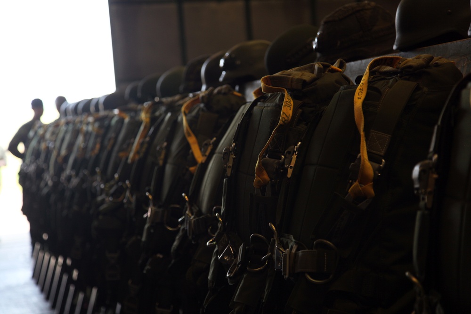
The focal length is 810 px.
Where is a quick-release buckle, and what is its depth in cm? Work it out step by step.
Pixel: (425, 181)
Edge pixels: (424, 207), (426, 159)
Apparent span = √((426 - 424)² + (207 - 159)²) = 48 px
Actual span ≈ 8.7 cm
Depth = focal length · actual span / apparent span = 810 · 8.7 / 48 = 146.8 cm
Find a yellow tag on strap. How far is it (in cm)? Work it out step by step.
Pixel: (365, 165)
Edge pixels: (358, 196), (374, 59)
Apparent span = √((374 - 358)² + (196 - 59)²) = 138 px
Actual span ≈ 28.3 cm
Depth = focal length · actual span / apparent span = 810 · 28.3 / 138 = 166.1 cm
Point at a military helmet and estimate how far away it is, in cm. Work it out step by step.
Pixel: (244, 62)
Edge pixels: (219, 81), (270, 43)
Apparent span = √((270 - 219)² + (81 - 43)²) = 64 px
Actual span ≈ 24.3 cm
Depth = focal length · actual span / apparent span = 810 · 24.3 / 64 = 307.5 cm
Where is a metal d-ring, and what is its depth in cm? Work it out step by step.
Pixel: (336, 261)
Edge pixels: (317, 284), (328, 241)
Apparent span = √((328 - 317)² + (284 - 241)²) = 44 px
Actual span ≈ 9.2 cm
Depth = focal length · actual span / apparent span = 810 · 9.2 / 44 = 169.4 cm
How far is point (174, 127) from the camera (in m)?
2.964
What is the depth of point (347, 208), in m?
1.675
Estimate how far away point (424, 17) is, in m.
2.082
